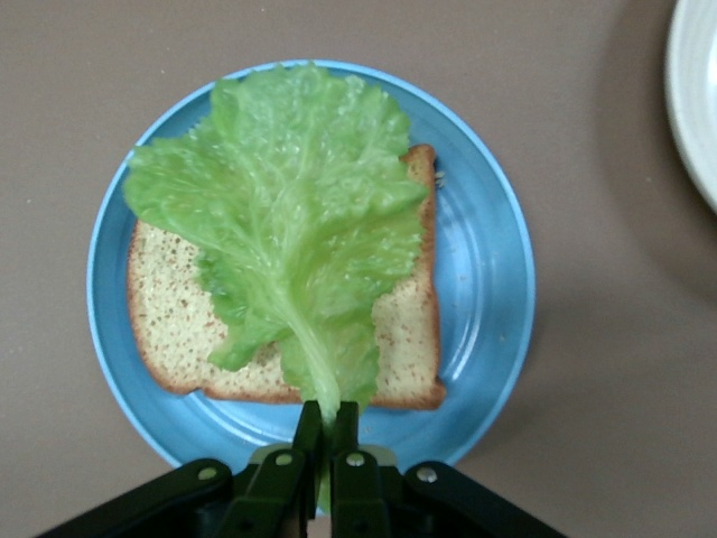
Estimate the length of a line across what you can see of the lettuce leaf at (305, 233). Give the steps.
True size ~ 12.5 cm
Edge pixels: (225, 80), (377, 370)
Size in pixels = sqrt((377 - 225)**2 + (370 - 80)**2) = 327 px
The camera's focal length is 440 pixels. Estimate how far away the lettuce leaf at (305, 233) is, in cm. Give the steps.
Distance = focal length * true size / size in pixels = 440 * 12.5 / 327 = 16.8 cm
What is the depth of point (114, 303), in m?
0.207
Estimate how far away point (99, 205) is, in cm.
23.1
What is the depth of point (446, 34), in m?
0.211
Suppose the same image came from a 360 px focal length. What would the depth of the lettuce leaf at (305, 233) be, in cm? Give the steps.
Distance = focal length * true size / size in pixels = 360 * 12.5 / 327 = 13.8 cm
